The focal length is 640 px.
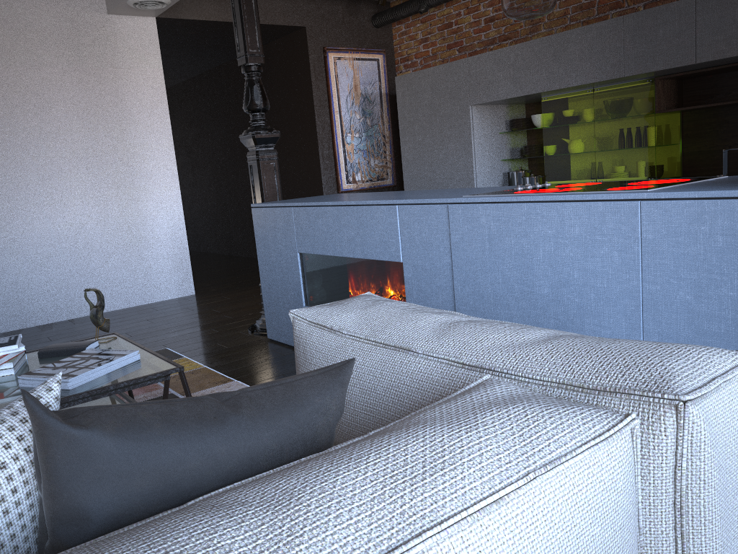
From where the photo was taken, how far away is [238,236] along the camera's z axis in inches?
330

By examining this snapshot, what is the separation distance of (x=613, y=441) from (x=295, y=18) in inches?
244

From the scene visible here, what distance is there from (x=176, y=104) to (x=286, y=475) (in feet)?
30.8

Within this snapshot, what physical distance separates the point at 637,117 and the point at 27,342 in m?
4.63

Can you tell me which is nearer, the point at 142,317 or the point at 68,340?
the point at 68,340

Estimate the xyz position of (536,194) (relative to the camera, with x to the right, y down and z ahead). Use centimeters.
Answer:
(58, -30, 221)

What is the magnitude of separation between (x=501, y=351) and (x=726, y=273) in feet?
3.04

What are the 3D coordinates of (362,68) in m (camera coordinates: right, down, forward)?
(-0.07, -2.23, 6.70)

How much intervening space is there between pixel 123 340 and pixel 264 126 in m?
1.94

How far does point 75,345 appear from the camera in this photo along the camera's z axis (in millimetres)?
2388

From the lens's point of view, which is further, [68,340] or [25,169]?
[25,169]

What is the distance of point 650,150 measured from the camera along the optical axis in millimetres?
4522

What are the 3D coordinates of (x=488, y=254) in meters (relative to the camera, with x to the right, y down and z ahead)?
(0.44, -0.10, 2.36)

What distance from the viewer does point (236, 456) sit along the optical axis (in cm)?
79

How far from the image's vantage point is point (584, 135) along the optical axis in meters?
4.91

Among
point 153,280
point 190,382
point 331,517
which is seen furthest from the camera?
point 153,280

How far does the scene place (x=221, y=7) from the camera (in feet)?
19.0

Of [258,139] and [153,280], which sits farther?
[153,280]

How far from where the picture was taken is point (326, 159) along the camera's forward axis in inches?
260

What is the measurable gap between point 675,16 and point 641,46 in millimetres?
261

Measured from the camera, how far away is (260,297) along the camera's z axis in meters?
5.40

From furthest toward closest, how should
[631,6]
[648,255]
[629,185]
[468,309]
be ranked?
[631,6], [468,309], [629,185], [648,255]

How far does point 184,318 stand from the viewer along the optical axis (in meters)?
4.84
